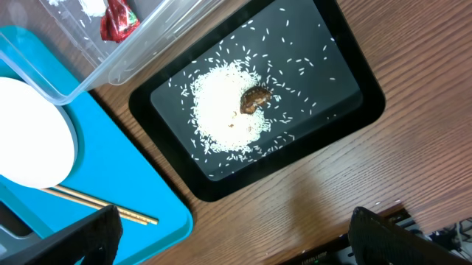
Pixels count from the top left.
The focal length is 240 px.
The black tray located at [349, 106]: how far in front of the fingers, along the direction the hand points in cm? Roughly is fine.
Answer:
The black tray is 22 centimetres ahead.
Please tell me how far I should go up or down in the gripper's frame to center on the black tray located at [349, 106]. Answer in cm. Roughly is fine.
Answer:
The gripper should go 3 centimetres down.
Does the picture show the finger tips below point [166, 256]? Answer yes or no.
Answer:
No.
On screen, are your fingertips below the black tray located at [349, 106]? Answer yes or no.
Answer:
Yes.
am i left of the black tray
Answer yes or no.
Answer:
Yes.
